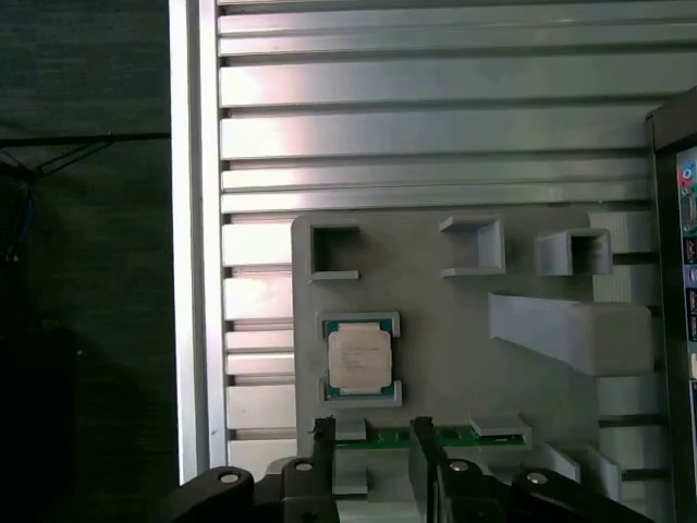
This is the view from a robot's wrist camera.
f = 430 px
Q: Let me know how far beyond the green memory strip near 457,436 point 156,415 sits along the viewing direction. Roughly is fine. Say it as you would aloud.
A: eighty-six centimetres
Q: How much farther from the camera is point 155,495 than point 636,498? Roughly is fine. Say it as you would aloud.
A: eighty-four centimetres
Q: How much further from the lens than point 502,478 is point 20,56? Roughly is fine. Say it as you would aloud.
A: ninety-one centimetres
Q: how far is it point 20,56 to the green memory strip near 457,436
Roughly is fine. Say it as you would aloud.
A: one hundred fifty-three centimetres
Q: How much further from the camera does point 80,128 appear to be than point 674,192? Roughly is fine. Say it as you would aloud.
A: ninety centimetres
Q: How much is the distance from point 502,478 to point 80,128? Roughly is fine. Say it as you would aloud.
A: one hundred thirty-five centimetres
